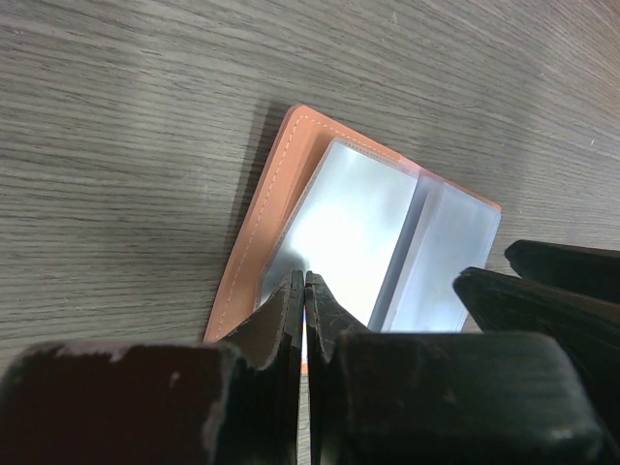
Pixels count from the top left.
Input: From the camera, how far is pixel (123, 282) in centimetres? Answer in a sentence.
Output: The depth is 12.1 cm.
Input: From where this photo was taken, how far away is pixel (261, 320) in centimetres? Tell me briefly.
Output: 9.4 cm from the camera.
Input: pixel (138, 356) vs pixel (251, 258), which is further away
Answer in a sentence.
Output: It would be pixel (251, 258).
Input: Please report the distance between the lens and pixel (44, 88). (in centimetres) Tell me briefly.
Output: Roughly 9.8 cm from the viewpoint.
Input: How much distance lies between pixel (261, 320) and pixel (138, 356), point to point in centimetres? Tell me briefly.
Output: About 6.2 cm, straight-line.
